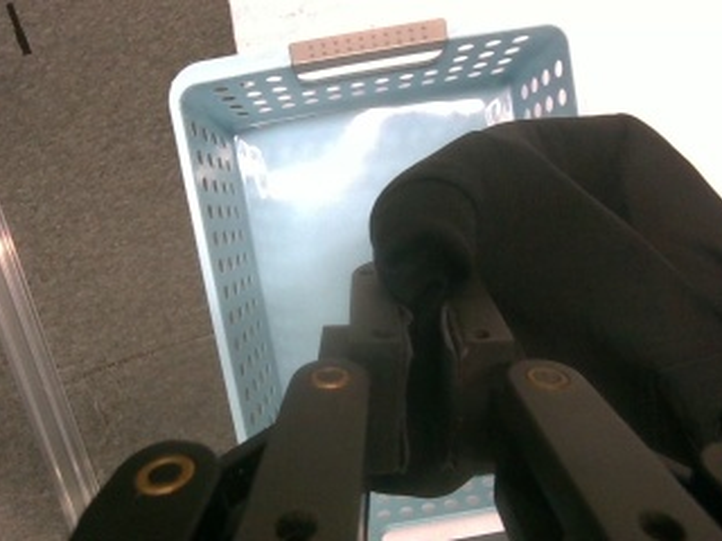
**Give an estimate of the distance between the point at (574, 82) and the basket seen at (224, 226). In mm, please.**
203 mm.

**Give an estimate of the distance between the point at (289, 348) and the point at (443, 364). In mm, please.**
269 mm.

**Give an estimate of the distance between the point at (348, 355) and the point at (186, 23). In mm, please.**
1049 mm.

**Give an estimate of the distance between the point at (102, 235) and the point at (434, 208). In mm, please.**
1021 mm.

**Between the basket seen at (224, 226) and the point at (289, 348), which is at greater depth?**
The point at (289, 348).

